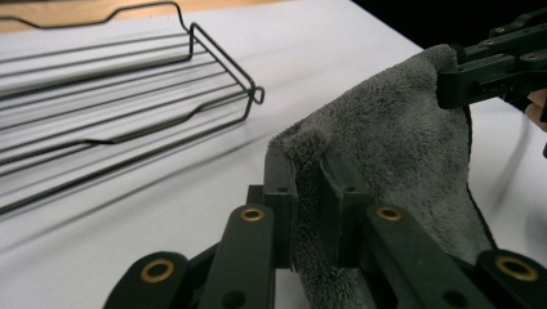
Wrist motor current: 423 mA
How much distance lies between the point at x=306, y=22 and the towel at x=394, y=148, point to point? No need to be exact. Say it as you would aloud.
Three hundred sixty-four millimetres.
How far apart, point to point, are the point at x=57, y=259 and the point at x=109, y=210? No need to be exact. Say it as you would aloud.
Thirty-eight millimetres.
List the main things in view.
Grey cloth, black wire rack, black grippers, white surface
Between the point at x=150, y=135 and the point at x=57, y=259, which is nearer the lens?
The point at x=57, y=259.
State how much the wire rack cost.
I can't tell the rack's price from a photo.
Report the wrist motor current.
423 mA
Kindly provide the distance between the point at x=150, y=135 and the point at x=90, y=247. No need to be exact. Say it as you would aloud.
Ninety-eight millimetres.
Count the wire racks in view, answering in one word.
One
